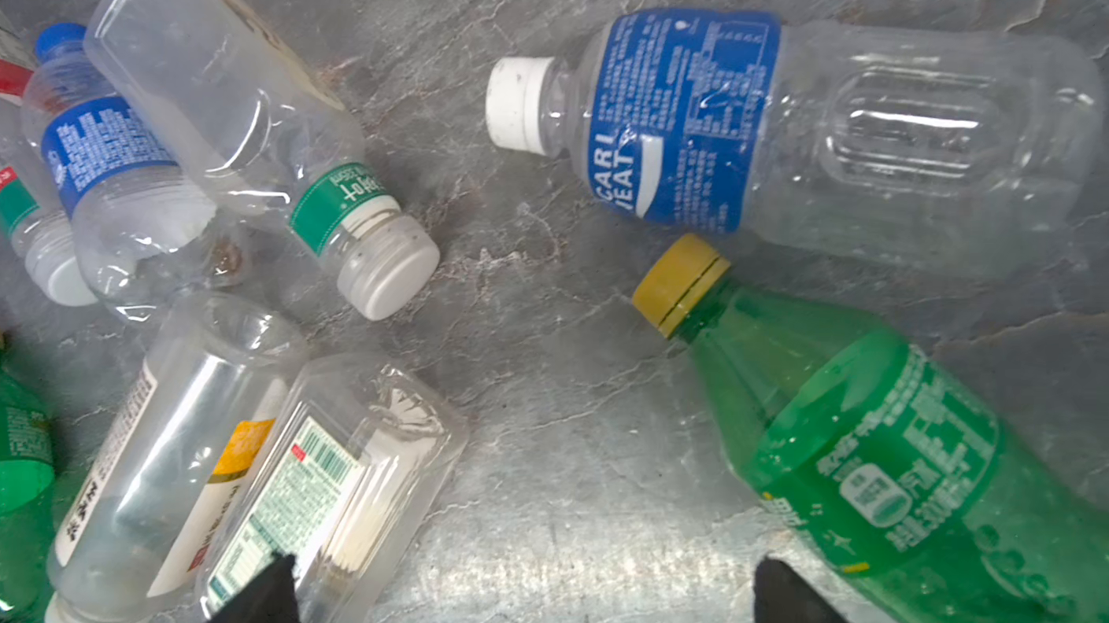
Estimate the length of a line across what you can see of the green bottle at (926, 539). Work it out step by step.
True size ≈ 5.3 cm
Edge pixels: (876, 601), (1012, 434)
Size in pixels = √((1012 − 876)² + (601 − 434)²) = 215 px
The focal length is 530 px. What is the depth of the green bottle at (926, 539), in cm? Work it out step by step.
Distance = focal length × true size / size in pixels = 530 × 5.3 / 215 = 13.1 cm
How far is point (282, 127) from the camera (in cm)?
20.2
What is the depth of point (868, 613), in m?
0.181
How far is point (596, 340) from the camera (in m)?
0.213
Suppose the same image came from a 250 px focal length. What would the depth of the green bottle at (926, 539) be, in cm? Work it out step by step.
Distance = focal length × true size / size in pixels = 250 × 5.3 / 215 = 6.2 cm
